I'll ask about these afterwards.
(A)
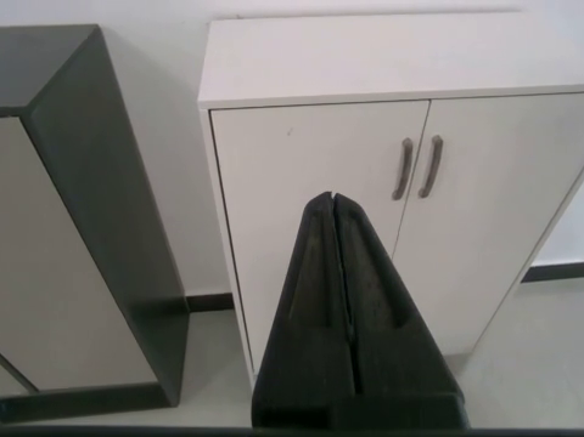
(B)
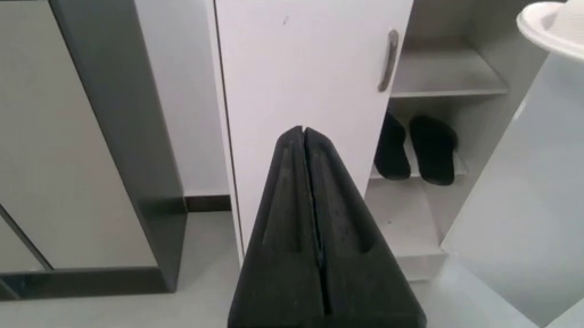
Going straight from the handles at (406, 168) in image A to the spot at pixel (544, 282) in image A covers 873 mm.
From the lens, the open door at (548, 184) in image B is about 599 mm away.
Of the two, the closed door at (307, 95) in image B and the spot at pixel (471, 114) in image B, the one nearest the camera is the closed door at (307, 95) in image B.
